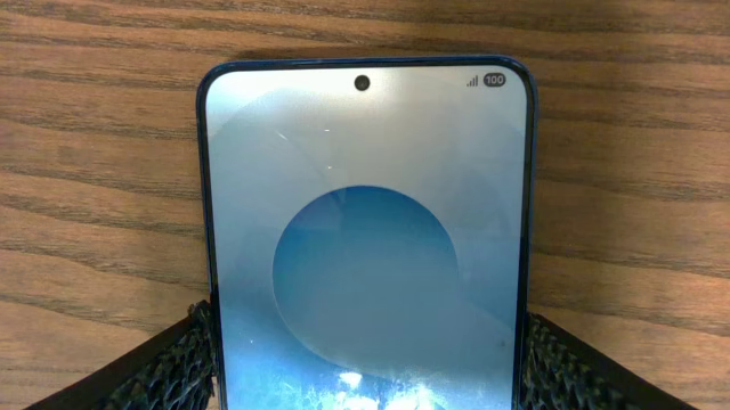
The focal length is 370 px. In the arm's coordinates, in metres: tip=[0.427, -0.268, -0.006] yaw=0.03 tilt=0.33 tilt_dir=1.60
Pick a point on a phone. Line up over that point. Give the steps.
Phone: at (365, 228)
Spot straight below the gripper: (363, 336)
Gap right in the picture ≈ 0.001 m
Gap up in the picture ≈ 0.029 m
Picture right, in the arm's axes = (cos(yaw), sin(yaw)) = (cos(0.03), sin(0.03)) = (1.000, 0.030)
Picture up, in the arm's axes = (-sin(yaw), cos(yaw)) = (-0.030, 1.000)
Move = gap right * picture right + gap up * picture up = 0.001 * (1.000, 0.030) + 0.029 * (-0.030, 1.000) = (0.000, 0.029) m
Goal = tip + move = (0.427, -0.268) + (0.000, 0.029) = (0.427, -0.239) m
Distance to move = sqrt(0.000^2 + 0.029^2) = 0.029 m
Lined up to begin with (within 0.02 m)? 0.029 >= 0.02, so no
